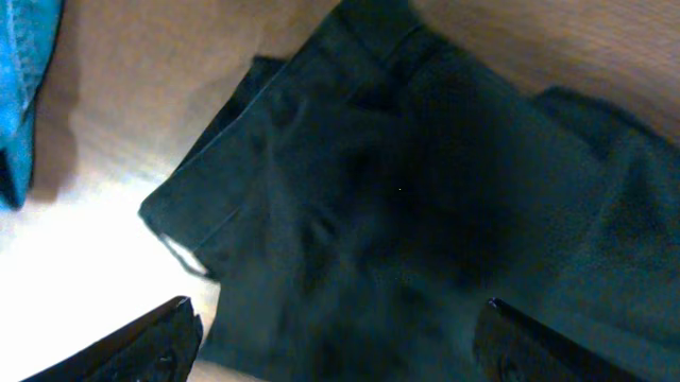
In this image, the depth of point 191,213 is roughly 10.2 in.
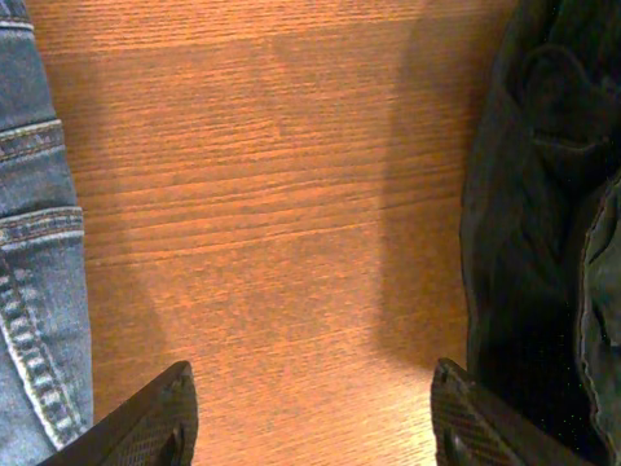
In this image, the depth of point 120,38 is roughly 8.0 in.
